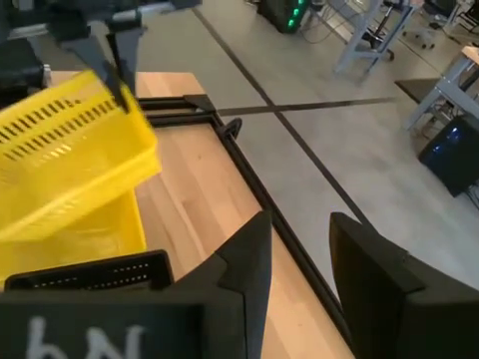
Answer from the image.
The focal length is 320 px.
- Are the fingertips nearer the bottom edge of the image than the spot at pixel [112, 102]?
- Yes
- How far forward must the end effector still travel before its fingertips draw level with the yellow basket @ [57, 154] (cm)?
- Around 22.2 cm
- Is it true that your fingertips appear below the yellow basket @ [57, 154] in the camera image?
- Yes
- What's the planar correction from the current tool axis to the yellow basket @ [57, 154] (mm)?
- Left by 229 mm and down by 40 mm
